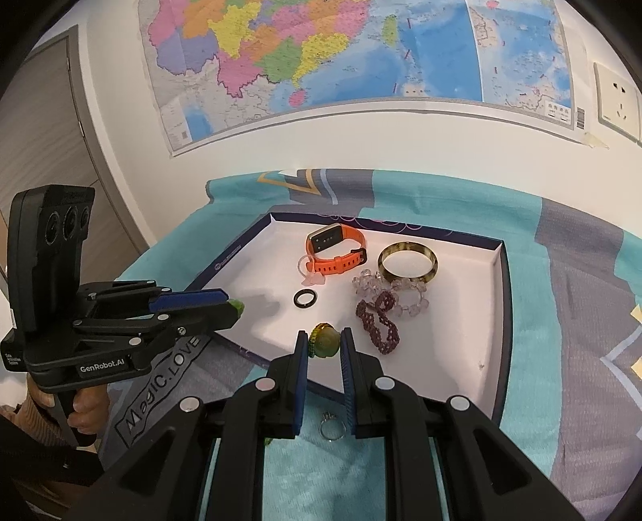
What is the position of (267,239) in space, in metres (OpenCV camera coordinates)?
(-0.074, -0.052, 0.324)

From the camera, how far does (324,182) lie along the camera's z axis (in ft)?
1.265

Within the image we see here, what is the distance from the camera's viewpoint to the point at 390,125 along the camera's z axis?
0.287 meters

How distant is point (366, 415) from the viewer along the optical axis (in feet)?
0.224

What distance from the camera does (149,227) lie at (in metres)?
1.141

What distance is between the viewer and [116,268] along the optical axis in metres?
1.015

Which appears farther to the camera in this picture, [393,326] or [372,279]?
[372,279]

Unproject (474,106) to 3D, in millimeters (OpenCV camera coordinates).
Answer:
(188, -213, 205)

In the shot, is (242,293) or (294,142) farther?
(294,142)

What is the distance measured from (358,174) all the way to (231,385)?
0.330 meters

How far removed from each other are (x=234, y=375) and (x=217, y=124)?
1.673ft

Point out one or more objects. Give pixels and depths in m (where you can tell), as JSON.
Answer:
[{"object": "yellow-green bead", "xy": [325, 341], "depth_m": 0.120}, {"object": "silver ring", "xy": [332, 427]}, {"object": "blanket", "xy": [582, 341]}]

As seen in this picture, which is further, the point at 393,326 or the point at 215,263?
the point at 215,263

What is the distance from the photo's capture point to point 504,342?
13.6 centimetres

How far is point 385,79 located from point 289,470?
42.1 centimetres

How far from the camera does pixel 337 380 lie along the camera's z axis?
0.169 m

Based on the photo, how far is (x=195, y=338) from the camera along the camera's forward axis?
22.8 centimetres

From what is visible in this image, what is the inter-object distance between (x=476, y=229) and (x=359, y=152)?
20.6 cm
